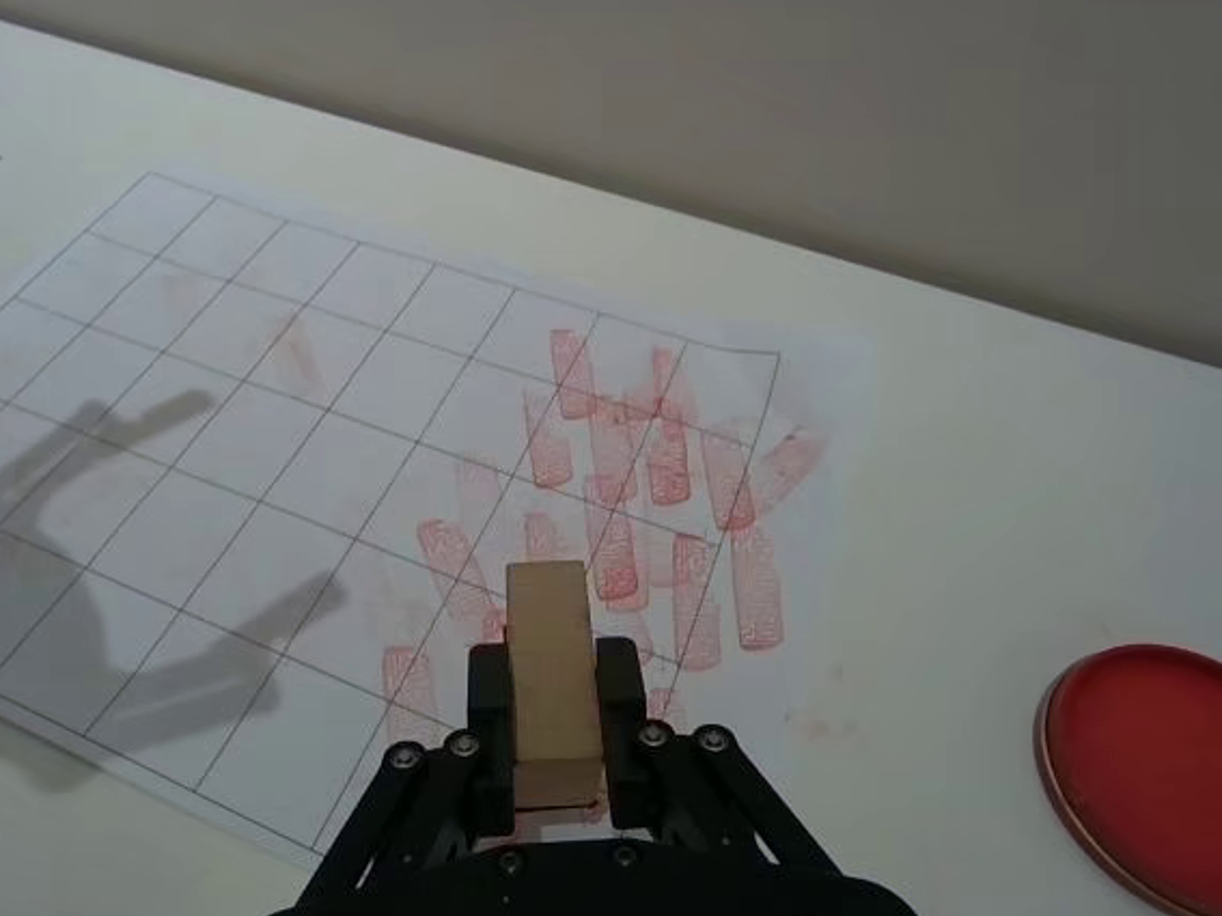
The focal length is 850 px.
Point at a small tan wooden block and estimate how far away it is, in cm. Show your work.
Location: (559, 751)
Edges: (547, 563), (559, 807)
Size in the image = √((559 - 547)² + (807 - 563)²) = 244 px
True size ≈ 4.7 cm
Depth = focal length · true size / size in the image = 850 · 4.7 / 244 = 16.4 cm
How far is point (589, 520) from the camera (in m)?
0.258
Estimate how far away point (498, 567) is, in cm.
24.9
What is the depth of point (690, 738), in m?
0.147
